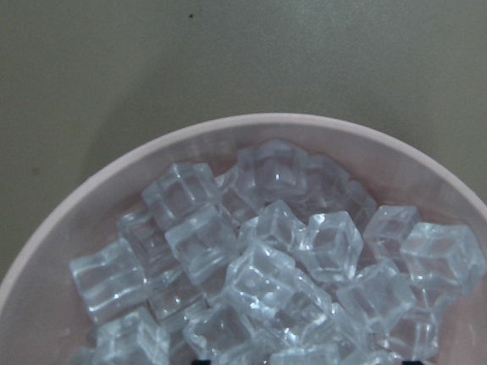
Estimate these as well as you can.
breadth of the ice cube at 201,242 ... 2.6 cm
